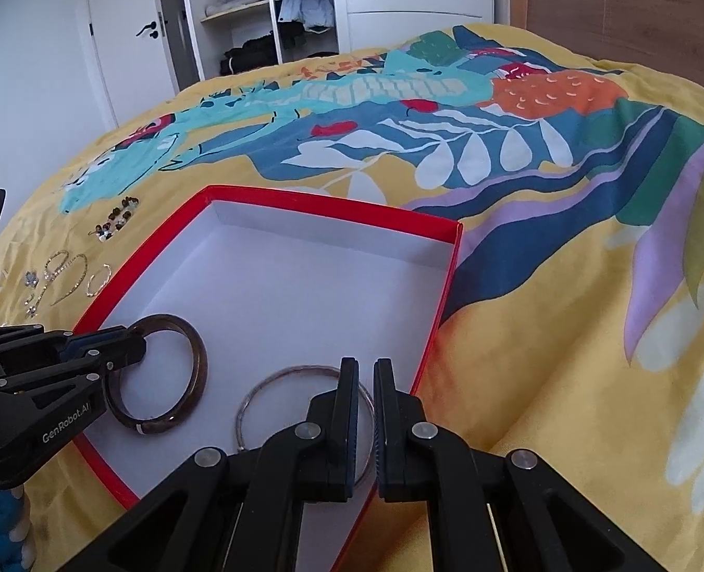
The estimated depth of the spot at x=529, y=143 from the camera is 297 mm.
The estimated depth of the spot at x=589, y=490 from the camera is 89 mm.
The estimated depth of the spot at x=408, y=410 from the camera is 90 mm.
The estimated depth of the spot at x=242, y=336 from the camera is 187 mm.
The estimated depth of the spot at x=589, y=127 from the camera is 268 mm.
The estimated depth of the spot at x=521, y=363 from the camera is 144 mm.
